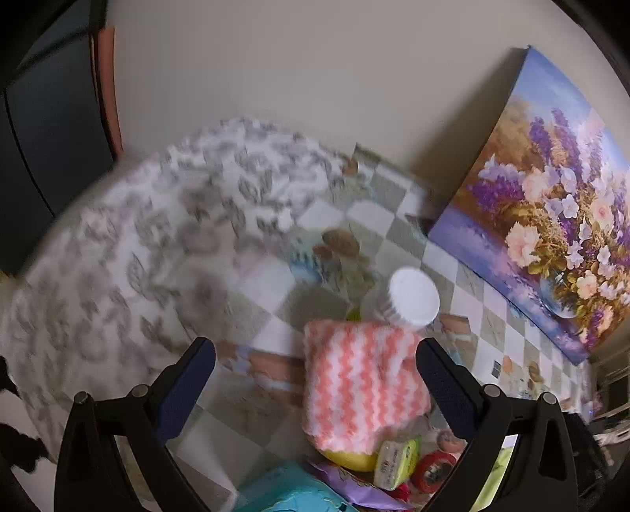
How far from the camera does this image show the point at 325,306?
0.882 feet

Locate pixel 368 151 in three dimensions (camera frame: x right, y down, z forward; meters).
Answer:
(0.092, -0.201, 0.368)

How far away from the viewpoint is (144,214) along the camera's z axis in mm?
279

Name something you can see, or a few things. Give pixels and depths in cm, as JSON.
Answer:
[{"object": "white-capped plastic bottle", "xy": [410, 297], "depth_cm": 17.3}, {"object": "checkered tablecloth", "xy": [394, 221], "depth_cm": 36.7}, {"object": "fluffy pink-and-white zigzag cloth", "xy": [362, 386], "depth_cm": 17.3}]

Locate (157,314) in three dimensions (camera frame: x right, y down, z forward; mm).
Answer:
(-170, 47, 220)

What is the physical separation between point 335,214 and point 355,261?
0.268 ft

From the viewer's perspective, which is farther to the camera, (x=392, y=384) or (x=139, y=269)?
(x=139, y=269)

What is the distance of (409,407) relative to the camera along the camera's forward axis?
174mm

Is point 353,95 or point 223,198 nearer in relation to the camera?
point 223,198

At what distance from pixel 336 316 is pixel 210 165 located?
314mm

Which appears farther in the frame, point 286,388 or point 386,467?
point 286,388

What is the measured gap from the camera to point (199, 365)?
0.291ft

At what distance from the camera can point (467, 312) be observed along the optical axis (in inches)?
12.02

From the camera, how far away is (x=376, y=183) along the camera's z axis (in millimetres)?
395

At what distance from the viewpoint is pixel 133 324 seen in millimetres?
207

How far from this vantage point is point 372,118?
1.228ft

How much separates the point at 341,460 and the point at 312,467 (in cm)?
2.6

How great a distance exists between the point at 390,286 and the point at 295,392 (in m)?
0.14
